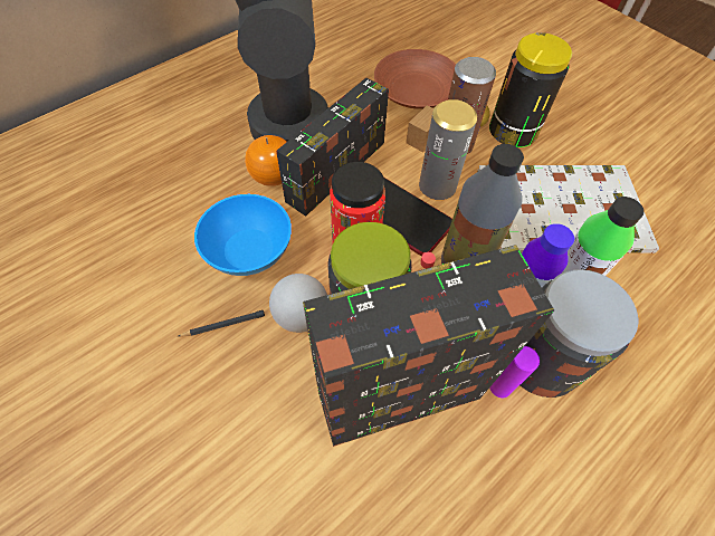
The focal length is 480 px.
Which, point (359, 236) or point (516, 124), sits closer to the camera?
point (359, 236)

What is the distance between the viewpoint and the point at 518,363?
44.8 centimetres

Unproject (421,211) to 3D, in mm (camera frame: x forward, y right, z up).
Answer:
(643, 87, 76)

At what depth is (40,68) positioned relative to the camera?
0.71 meters

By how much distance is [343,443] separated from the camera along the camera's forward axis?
493 mm

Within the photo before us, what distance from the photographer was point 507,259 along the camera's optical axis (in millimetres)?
353

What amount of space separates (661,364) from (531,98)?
369mm

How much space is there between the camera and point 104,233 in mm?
624

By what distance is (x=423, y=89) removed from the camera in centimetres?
77.9

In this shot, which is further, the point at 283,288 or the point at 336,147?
the point at 336,147

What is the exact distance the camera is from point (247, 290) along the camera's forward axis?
58.4cm

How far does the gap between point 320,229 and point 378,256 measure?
8.32 inches

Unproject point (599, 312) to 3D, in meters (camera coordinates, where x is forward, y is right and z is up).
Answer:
(0.428, 0.217, -0.040)

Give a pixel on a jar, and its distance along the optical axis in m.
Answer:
(580, 332), 0.417 m

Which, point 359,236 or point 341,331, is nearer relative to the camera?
point 341,331

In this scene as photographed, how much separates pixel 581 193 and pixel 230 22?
672 millimetres

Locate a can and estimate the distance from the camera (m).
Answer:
[446, 149], 0.577 m

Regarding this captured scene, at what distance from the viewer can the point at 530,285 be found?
0.34 metres

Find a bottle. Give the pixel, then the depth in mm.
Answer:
[604, 237], 498 mm

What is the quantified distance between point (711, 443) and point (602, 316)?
0.724 ft

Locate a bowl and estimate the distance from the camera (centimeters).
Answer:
[416, 77], 79.5 centimeters
